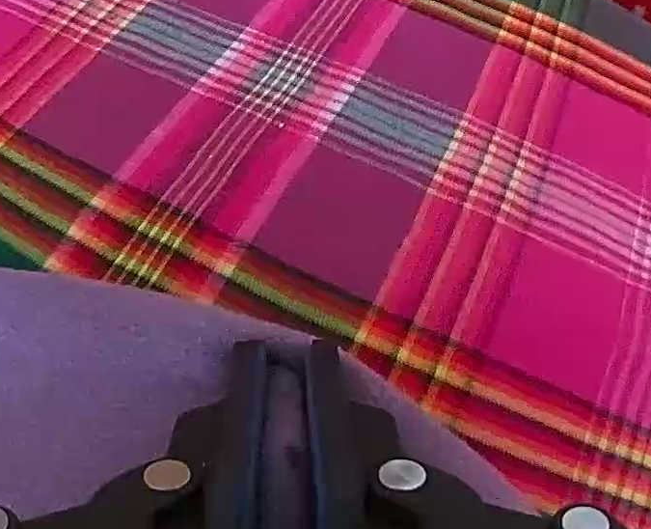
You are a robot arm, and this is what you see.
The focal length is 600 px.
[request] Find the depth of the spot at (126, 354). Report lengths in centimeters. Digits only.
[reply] 12.5
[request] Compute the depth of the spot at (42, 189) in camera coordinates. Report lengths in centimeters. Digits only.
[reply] 14.5
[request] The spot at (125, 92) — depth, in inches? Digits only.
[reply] 6.4
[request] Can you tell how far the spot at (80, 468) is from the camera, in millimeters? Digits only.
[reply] 110
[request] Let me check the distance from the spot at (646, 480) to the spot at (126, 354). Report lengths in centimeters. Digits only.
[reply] 13.0
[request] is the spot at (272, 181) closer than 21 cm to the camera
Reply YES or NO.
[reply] YES
